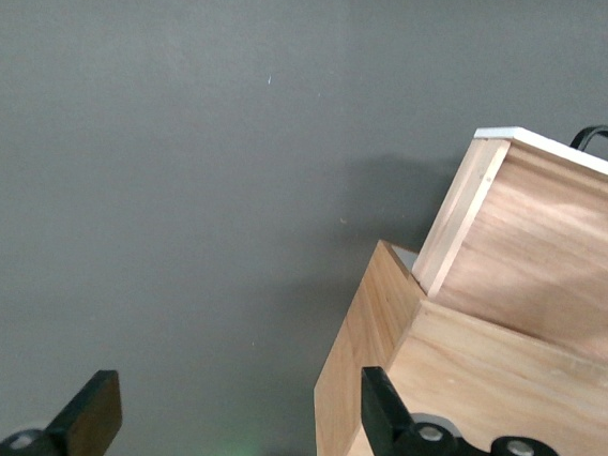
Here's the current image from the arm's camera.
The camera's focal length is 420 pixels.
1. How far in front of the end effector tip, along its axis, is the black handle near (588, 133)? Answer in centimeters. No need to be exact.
~24 cm.
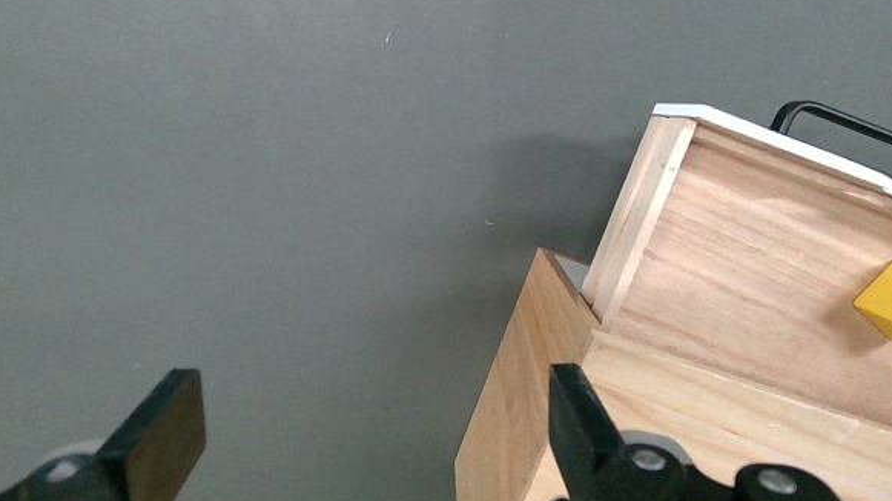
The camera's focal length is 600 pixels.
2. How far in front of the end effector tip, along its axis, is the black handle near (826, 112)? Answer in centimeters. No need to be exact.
~29 cm.
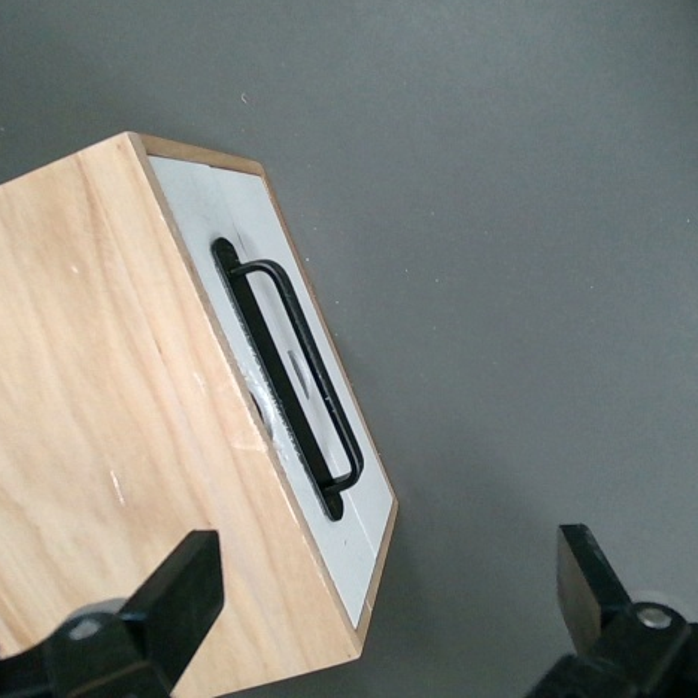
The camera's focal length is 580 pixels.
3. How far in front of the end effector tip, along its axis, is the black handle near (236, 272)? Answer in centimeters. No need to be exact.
~21 cm.
